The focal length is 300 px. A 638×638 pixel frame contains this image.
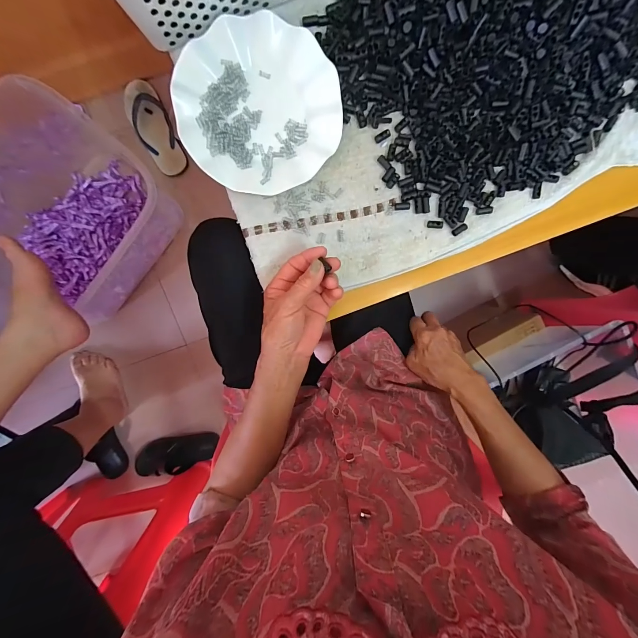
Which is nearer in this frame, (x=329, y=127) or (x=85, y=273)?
(x=329, y=127)

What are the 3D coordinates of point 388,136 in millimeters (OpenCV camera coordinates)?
(85, -223, 372)

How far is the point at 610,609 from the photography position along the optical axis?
0.185 meters

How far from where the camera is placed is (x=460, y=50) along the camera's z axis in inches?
13.51

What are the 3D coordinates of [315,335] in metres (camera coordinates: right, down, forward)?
(-0.004, 0.020, 0.360)

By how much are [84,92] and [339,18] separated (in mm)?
809

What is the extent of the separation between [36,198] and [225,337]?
79.5cm

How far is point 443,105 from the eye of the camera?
1.167ft

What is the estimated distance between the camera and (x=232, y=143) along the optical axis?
0.356 metres

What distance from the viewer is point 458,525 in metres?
0.257

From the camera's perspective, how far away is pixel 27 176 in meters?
0.782

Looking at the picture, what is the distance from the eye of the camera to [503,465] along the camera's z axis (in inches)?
15.43

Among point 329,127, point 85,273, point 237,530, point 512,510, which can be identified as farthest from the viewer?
point 85,273

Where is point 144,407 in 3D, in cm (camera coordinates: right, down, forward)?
(-55.1, 27.9, 95.9)

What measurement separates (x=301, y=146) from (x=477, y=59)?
0.729 ft

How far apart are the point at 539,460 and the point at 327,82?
1.703 feet

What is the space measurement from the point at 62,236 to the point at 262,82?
708 millimetres

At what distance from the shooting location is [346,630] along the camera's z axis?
6.68 inches

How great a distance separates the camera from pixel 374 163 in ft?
1.238

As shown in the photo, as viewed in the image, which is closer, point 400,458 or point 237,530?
point 237,530

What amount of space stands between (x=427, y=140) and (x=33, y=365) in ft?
2.281

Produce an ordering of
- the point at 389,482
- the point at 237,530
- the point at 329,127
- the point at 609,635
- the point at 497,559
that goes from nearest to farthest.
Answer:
the point at 609,635 → the point at 497,559 → the point at 237,530 → the point at 389,482 → the point at 329,127

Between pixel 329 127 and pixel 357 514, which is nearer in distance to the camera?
pixel 357 514
